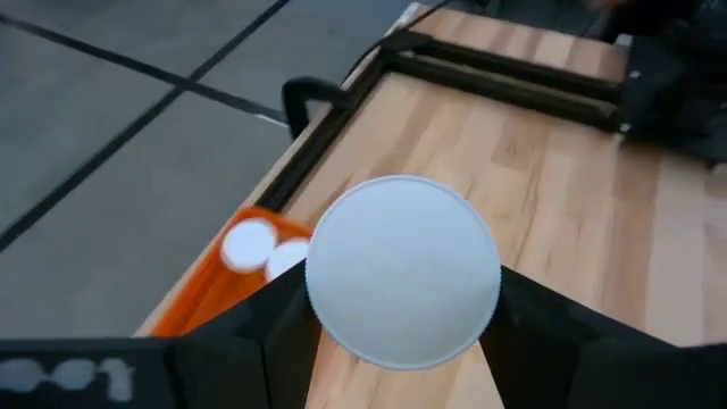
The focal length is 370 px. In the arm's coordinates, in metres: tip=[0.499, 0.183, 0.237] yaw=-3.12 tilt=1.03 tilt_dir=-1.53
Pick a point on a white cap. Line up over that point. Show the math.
White cap: at (402, 266)
Going straight down, the gripper lands at: (400, 272)
Error right in the image ≈ -0.001 m
Error up in the image ≈ -0.013 m
Image right, in the arm's axes = (cos(yaw), sin(yaw)) = (cos(-3.12), sin(-3.12)) = (-1.000, -0.022)
Image up, in the arm's axes = (-sin(yaw), cos(yaw)) = (0.022, -1.000)
Move = error right · image right + error up · image up = -0.001 · (-1.000, -0.022) + (-0.013) · (0.022, -1.000) = (0.001, 0.013) m
Goal = tip + move = (0.499, 0.183) + (0.001, 0.013) = (0.500, 0.196) m
Length of the move = √(0.001² + 0.013²) = 0.013 m
Lined up before moving (within 0.02 m)? 0.013 < 0.02, so yes
